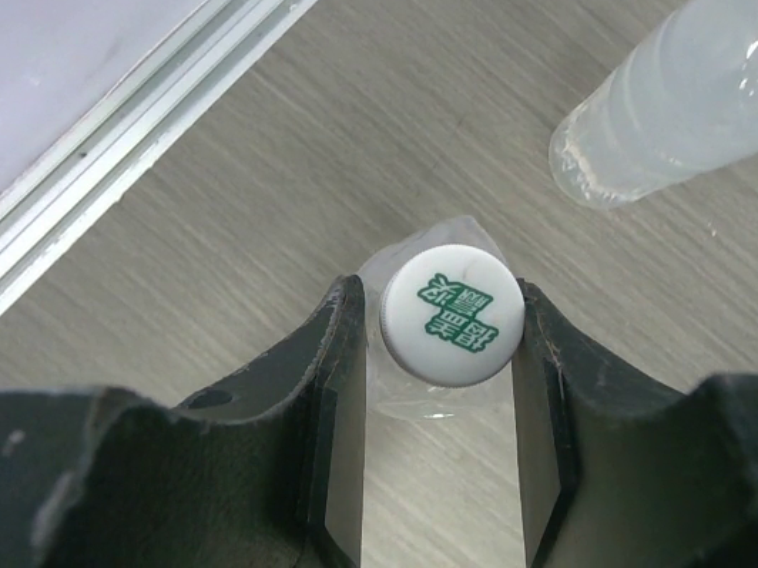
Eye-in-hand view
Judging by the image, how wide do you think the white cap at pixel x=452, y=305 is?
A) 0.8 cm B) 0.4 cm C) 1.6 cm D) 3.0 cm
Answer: D
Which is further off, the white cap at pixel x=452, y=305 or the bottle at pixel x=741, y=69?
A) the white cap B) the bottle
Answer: B
